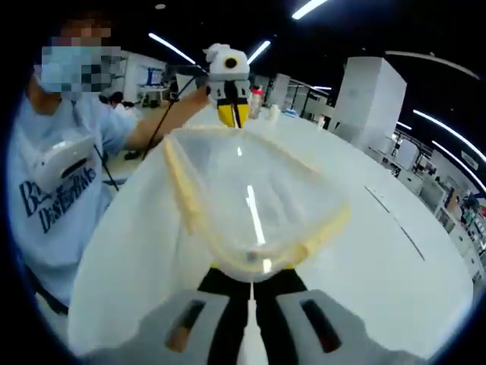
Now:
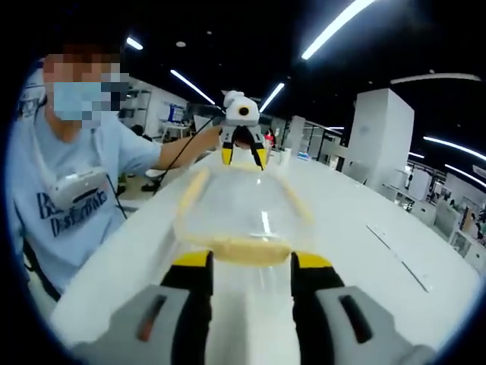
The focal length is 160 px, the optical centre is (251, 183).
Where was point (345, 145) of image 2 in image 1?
[332, 105]
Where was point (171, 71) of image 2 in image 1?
[149, 34]
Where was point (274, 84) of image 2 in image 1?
[259, 42]
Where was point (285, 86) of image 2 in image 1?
[271, 44]
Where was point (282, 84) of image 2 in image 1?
[268, 42]
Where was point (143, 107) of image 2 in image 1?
[120, 75]
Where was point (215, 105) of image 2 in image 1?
[195, 64]
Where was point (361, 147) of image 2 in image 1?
[349, 109]
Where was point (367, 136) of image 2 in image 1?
[355, 99]
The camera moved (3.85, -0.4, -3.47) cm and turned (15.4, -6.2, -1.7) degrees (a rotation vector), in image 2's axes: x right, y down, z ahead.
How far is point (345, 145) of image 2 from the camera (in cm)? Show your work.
Same point in image 1: (332, 105)
Lens distortion: too large to triangulate
Depth by eye ≈ 326.4 cm
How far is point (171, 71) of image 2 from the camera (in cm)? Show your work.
Same point in image 1: (149, 34)
Lens distortion: too large to triangulate
Depth by eye ≈ 345.1 cm
